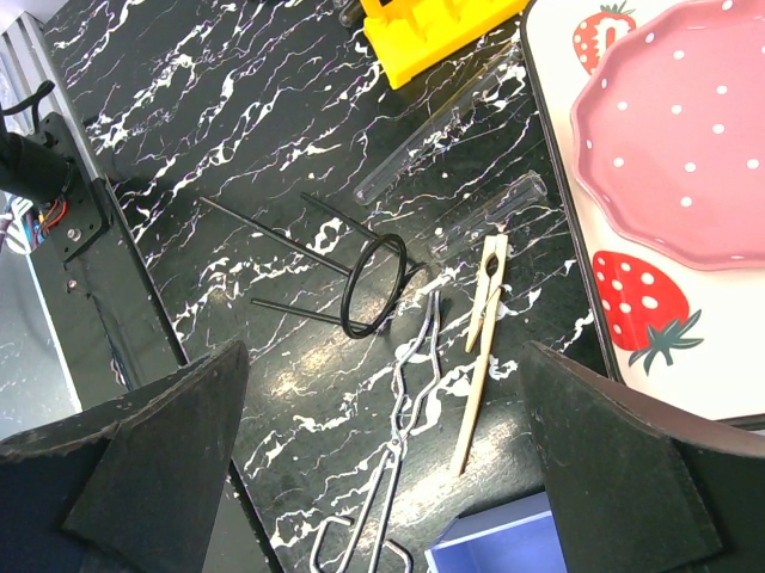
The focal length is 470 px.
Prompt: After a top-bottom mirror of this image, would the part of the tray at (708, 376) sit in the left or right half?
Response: Right.

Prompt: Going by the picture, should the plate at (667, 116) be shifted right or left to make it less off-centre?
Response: Left.

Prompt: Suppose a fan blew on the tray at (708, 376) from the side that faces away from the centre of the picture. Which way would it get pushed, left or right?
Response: Left.

